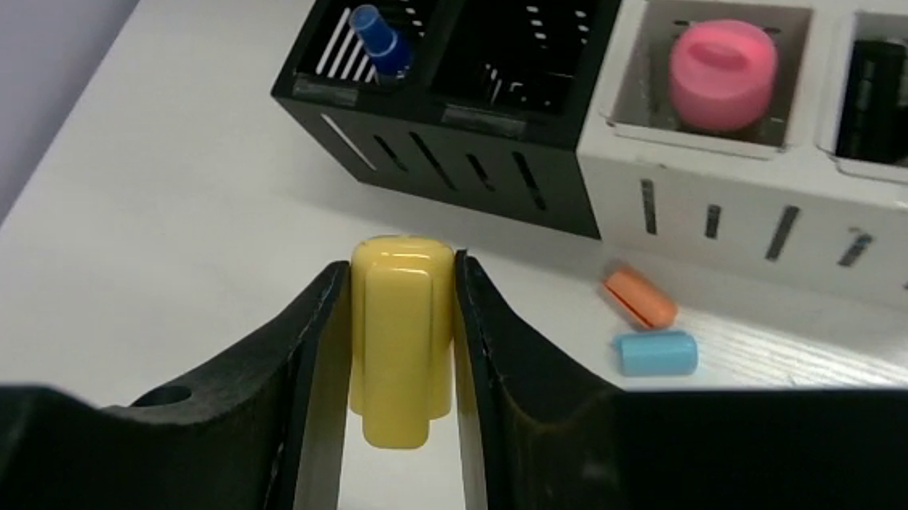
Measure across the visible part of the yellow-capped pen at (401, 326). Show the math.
Real size ≈ 4.8 cm
Edge pixels: (400, 448), (402, 237)
Size in pixels = √((402 − 400)² + (448 − 237)²) = 211 px
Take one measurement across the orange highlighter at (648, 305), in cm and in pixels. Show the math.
Real size ≈ 4.2 cm
Edge pixels: (615, 272), (668, 325)
Size in pixels = √((668 − 615)² + (325 − 272)²) = 75 px
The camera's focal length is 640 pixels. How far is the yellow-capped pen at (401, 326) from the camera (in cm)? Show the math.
Distance from the camera = focal length × real size / size in pixels = 640 × 4.8 / 211 = 14.6 cm
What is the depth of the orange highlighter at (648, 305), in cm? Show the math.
Distance from the camera = focal length × real size / size in pixels = 640 × 4.2 / 75 = 35.8 cm
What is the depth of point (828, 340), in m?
0.340
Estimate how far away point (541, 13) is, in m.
0.370
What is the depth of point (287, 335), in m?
0.099
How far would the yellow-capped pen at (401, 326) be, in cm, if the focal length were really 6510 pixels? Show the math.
Distance from the camera = focal length × real size / size in pixels = 6510 × 4.8 / 211 = 148.1 cm
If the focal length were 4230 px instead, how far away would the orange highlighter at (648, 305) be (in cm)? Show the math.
Distance from the camera = focal length × real size / size in pixels = 4230 × 4.2 / 75 = 236.9 cm
